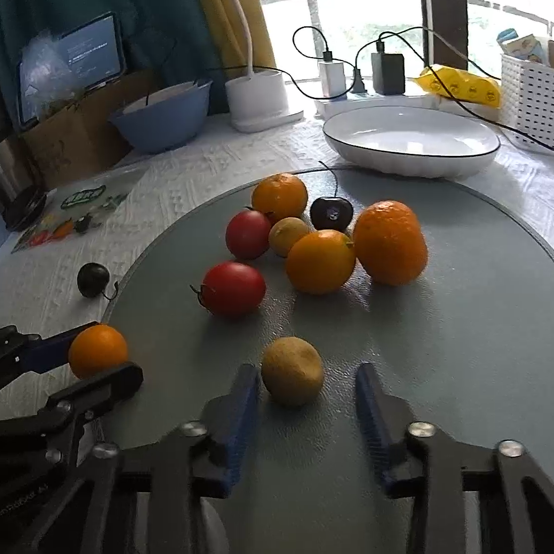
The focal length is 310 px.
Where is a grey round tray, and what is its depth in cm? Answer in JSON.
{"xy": [487, 344], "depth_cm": 12.9}
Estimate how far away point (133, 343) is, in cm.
16.1
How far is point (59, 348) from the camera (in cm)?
13.0
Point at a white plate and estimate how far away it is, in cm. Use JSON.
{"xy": [413, 142], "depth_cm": 28.1}
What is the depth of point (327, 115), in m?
0.37
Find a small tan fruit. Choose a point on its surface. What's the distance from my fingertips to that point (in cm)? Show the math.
Where the fingertips would meet: at (307, 376), depth: about 12.9 cm
Small tan fruit: at (291, 366), depth: about 11.5 cm
Ahead = object depth - fingertip depth = 11.5 - 12.9 = -1.4 cm
Right of the fingertips: about -0.6 cm
Down from the fingertips: about -0.8 cm
Straight-line distance = sqrt(ahead^2 + right^2 + down^2) = sqrt((-1.4)^2 + (-0.6)^2 + (-0.8)^2) = 1.7 cm
